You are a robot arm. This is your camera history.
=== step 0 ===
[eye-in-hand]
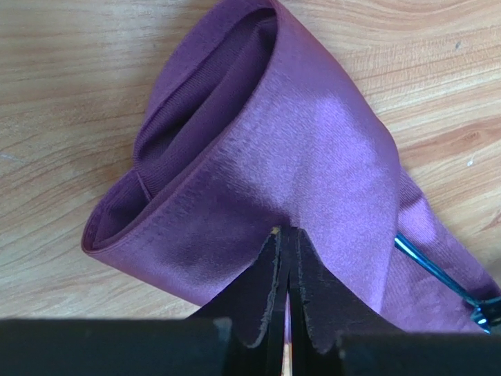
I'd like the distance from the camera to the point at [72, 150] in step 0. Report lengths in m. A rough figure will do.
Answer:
around 0.13 meters
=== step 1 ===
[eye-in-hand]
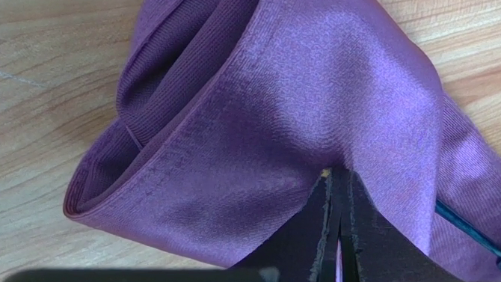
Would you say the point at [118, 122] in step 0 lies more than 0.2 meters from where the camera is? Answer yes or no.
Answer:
no
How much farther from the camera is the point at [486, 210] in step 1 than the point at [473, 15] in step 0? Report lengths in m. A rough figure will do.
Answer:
0.04 meters
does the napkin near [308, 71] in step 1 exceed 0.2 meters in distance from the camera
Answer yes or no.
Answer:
no
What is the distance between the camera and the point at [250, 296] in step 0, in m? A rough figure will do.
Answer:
around 0.09 meters
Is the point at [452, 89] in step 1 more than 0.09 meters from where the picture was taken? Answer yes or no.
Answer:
yes
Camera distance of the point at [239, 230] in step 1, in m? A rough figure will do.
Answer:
around 0.14 meters
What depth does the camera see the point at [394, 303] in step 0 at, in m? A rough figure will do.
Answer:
around 0.23 meters
